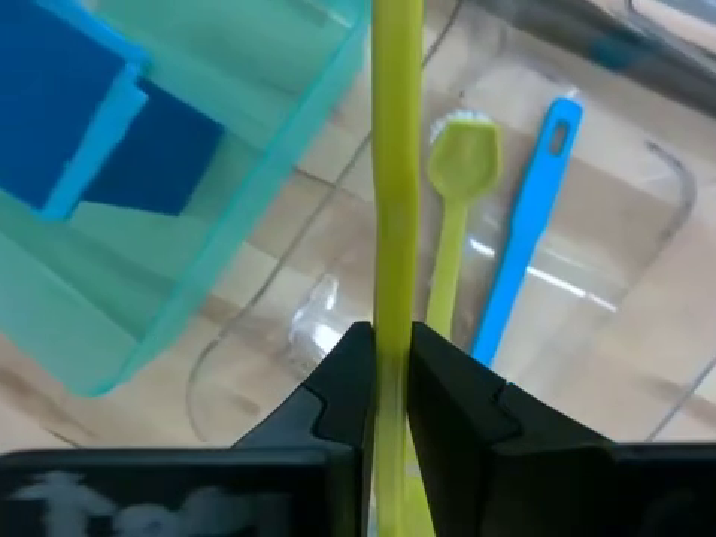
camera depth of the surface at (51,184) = 0.171 meters
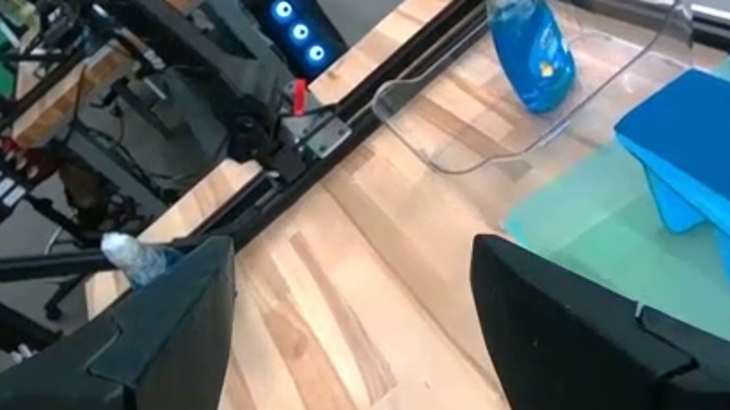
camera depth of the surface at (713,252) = 0.438 meters
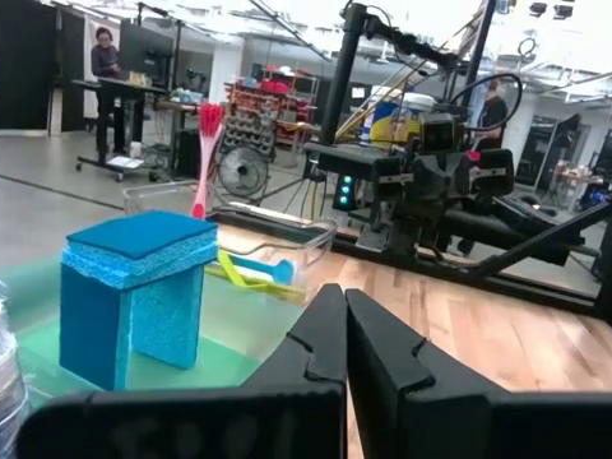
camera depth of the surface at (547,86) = 3.394 meters
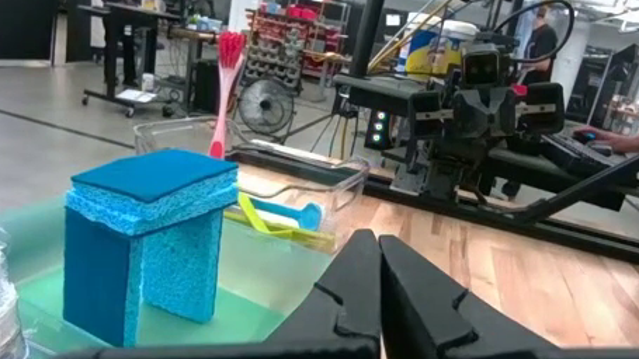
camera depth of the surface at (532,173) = 0.703 meters
